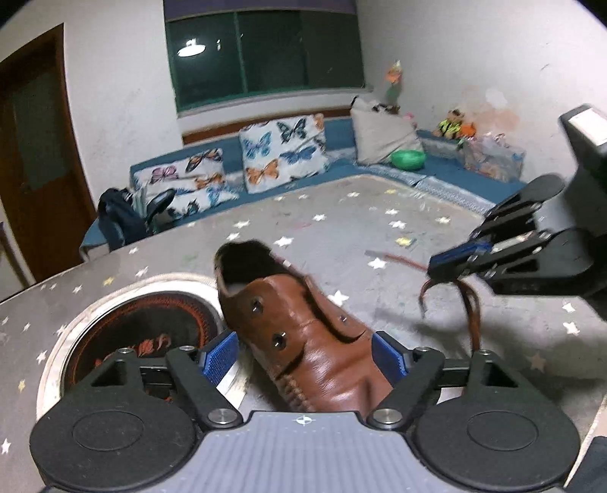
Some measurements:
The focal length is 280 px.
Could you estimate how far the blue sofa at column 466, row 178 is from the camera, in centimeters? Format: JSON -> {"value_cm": 156.0}
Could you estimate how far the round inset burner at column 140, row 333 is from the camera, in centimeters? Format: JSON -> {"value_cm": 30.6}
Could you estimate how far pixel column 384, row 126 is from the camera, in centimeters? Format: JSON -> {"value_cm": 198.4}
